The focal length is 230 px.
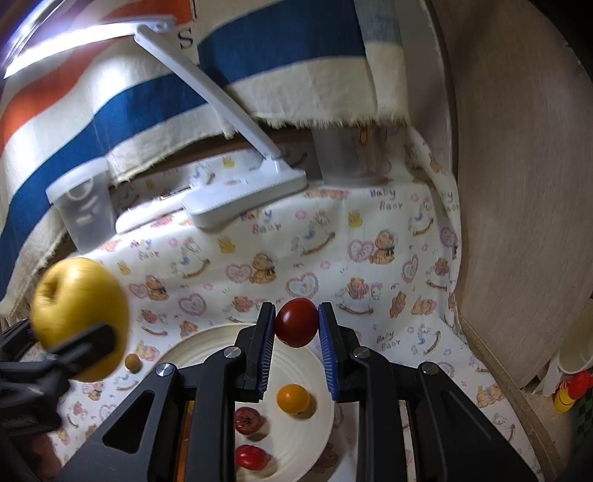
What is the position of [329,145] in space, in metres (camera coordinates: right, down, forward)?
(0.035, -0.113, 0.226)

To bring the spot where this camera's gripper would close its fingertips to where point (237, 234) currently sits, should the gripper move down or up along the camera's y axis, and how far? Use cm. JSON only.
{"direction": "up", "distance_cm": 5.2}

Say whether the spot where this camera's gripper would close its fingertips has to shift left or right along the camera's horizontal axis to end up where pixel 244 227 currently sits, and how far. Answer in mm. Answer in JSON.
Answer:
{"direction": "left", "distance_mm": 51}

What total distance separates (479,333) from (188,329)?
37.0 centimetres

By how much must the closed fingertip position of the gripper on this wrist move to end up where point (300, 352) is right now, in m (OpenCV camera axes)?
(0.003, 0.065, 0.080)

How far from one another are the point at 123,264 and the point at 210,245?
115 millimetres

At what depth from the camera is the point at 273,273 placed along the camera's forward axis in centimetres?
24.3

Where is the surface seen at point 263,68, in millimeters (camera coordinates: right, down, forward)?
(-27, -149, 142)

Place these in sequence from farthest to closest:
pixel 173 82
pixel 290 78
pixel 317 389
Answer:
pixel 173 82 > pixel 317 389 > pixel 290 78

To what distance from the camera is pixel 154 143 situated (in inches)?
8.72

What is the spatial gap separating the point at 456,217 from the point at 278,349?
24.3 cm

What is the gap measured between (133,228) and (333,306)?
266 millimetres

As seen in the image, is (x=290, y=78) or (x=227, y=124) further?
(x=227, y=124)

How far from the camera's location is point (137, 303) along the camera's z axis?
235 mm

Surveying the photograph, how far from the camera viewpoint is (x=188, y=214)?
19.8cm

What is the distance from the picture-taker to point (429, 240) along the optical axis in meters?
0.25

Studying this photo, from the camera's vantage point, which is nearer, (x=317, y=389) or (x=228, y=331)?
(x=317, y=389)

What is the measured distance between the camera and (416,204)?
230mm

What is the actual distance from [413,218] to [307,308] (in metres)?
0.19

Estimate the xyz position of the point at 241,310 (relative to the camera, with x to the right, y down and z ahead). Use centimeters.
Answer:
(-6.5, 7.1, 25.8)

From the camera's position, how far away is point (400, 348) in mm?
245

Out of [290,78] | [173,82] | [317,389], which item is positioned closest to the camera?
[290,78]

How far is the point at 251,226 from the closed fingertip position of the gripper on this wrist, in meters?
0.11

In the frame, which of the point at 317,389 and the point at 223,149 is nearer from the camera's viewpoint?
the point at 317,389

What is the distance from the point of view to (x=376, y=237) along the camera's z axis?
233 millimetres

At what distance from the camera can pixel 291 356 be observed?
0.698 feet

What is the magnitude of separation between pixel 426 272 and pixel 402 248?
0.07m
